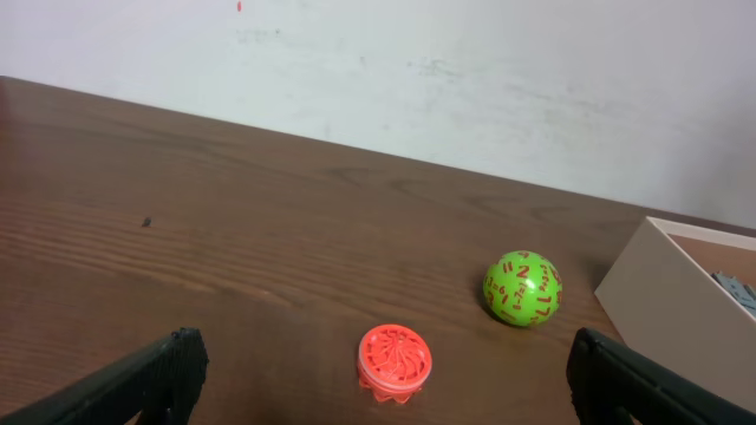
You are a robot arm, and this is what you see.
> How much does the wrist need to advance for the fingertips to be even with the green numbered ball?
Counting only the direction the gripper points, the green numbered ball is ahead of the jaw tips by 189 millimetres.
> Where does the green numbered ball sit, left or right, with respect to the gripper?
With the gripper as reference, the green numbered ball sits to the right.
